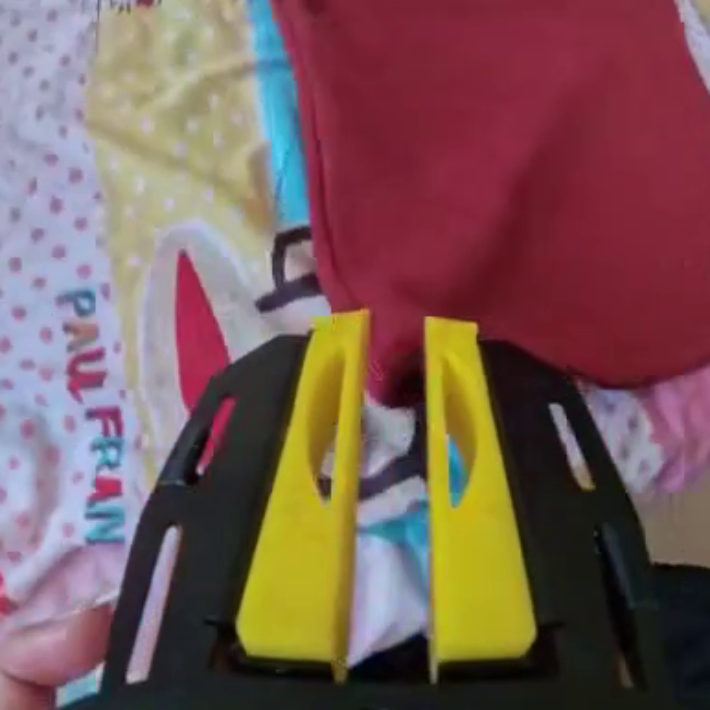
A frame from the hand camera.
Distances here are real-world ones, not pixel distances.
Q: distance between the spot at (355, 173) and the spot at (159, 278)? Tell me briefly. approx 13.9 cm
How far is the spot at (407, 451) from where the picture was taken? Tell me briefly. Approximately 29.5 cm.
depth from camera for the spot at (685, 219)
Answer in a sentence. I'd estimate 39.8 cm.
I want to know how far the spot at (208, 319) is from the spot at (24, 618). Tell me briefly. Estimated: 20.7 cm.
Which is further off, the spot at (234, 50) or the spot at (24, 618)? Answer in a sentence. The spot at (234, 50) is the farther one.
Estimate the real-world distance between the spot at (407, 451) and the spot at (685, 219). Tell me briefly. About 33.5 cm, straight-line.
